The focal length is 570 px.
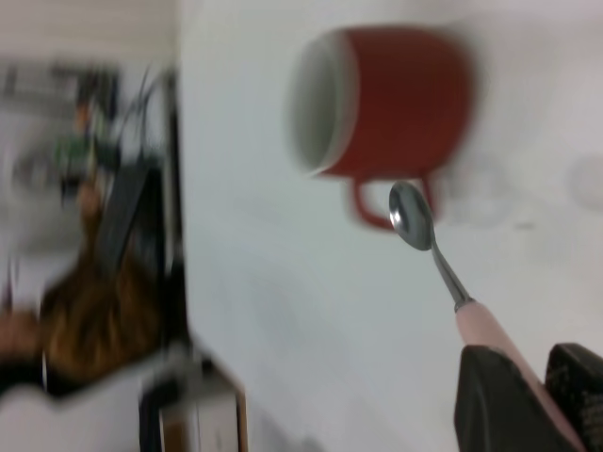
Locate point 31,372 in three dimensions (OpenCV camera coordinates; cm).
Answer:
(-88.4, 47.3, 193.2)

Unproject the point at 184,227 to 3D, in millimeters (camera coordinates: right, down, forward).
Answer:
(-185, -6, 944)

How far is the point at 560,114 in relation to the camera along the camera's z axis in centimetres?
29.0

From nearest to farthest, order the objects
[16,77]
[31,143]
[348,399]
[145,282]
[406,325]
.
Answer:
[406,325] < [348,399] < [145,282] < [16,77] < [31,143]

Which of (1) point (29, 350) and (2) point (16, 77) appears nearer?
(1) point (29, 350)

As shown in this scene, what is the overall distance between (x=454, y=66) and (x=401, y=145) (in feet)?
0.182

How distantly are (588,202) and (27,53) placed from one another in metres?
0.788

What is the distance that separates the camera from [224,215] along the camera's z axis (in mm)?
753

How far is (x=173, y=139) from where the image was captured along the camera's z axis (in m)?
1.291

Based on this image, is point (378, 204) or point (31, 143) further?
point (31, 143)

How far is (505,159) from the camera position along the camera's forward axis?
0.323 m

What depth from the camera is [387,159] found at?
1.042 feet

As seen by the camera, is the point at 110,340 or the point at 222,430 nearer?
the point at 110,340

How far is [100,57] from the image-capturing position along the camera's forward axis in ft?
2.781

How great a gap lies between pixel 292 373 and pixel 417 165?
33.2 centimetres

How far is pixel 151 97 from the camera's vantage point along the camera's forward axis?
1.385 m

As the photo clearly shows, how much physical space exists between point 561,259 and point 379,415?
220mm

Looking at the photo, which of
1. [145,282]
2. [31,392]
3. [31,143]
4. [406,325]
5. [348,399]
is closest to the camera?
[406,325]

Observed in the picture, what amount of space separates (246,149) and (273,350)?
0.234m

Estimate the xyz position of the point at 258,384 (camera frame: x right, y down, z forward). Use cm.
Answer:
(-4.5, 18.3, 68.6)

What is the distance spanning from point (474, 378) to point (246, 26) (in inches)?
23.58

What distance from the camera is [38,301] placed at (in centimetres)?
210.2

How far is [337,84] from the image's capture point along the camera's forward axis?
33.8 centimetres
